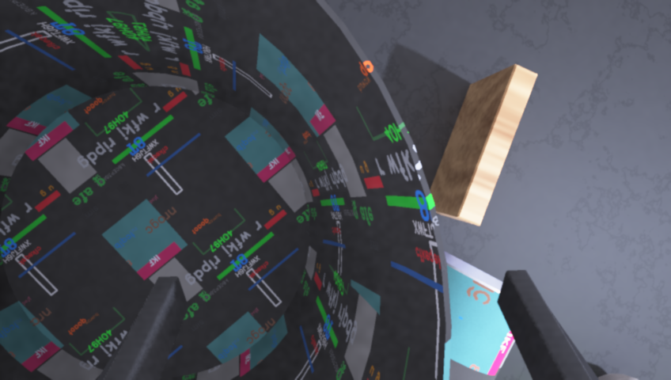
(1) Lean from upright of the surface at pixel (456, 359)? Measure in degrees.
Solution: 88 deg.
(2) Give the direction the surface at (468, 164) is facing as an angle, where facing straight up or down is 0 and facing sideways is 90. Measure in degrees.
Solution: 90 deg.
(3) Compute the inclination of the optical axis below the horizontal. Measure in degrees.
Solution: 82 deg.
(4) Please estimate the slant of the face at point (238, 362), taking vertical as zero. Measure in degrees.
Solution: 10 deg.
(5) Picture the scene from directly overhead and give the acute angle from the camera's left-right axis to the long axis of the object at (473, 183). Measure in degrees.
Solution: 69 deg.
